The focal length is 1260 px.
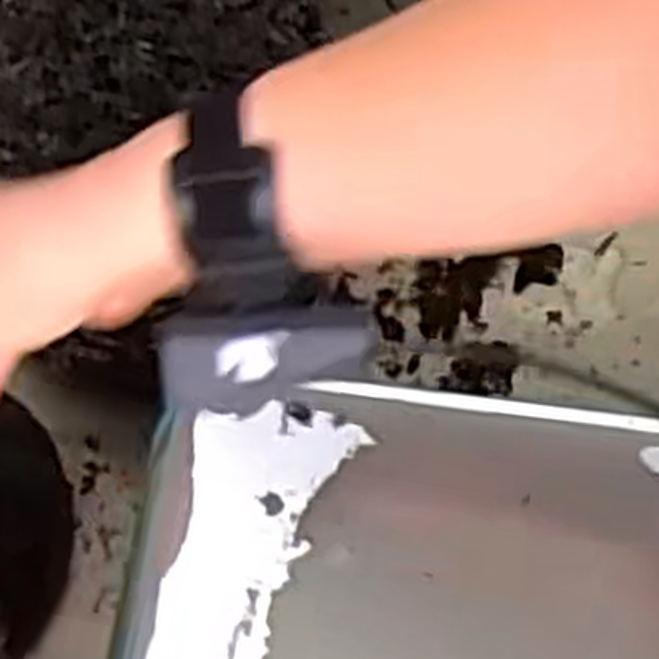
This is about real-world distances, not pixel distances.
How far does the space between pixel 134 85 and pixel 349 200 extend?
266mm

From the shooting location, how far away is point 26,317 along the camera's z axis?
0.414 meters

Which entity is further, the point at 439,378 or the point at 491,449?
the point at 439,378

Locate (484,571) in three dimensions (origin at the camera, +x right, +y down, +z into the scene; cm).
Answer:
(6.2, 9.6, 50.1)

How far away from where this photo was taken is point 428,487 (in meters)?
0.517

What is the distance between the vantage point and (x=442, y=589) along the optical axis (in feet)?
1.631

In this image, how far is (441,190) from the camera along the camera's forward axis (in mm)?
386

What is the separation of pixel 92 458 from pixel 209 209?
36.5 centimetres

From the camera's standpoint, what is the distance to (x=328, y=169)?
385mm

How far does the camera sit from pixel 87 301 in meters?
0.416

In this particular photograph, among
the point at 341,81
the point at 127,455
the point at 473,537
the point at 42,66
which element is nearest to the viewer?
the point at 341,81

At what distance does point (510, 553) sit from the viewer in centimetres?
50.4

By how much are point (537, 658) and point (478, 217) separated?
0.616 ft

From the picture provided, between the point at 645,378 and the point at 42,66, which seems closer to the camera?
the point at 42,66

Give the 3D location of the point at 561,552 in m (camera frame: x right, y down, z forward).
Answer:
(0.093, 0.089, 0.504)

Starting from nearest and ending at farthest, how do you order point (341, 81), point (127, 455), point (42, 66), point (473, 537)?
point (341, 81)
point (473, 537)
point (42, 66)
point (127, 455)

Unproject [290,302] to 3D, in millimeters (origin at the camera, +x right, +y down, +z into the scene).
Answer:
(-13, -9, 412)

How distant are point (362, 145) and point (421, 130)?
1.9 centimetres

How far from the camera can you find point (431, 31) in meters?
0.377

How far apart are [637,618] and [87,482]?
0.348 m

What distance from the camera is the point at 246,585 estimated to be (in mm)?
497

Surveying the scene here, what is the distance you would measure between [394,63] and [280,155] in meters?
0.044

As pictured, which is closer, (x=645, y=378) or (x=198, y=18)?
(x=198, y=18)
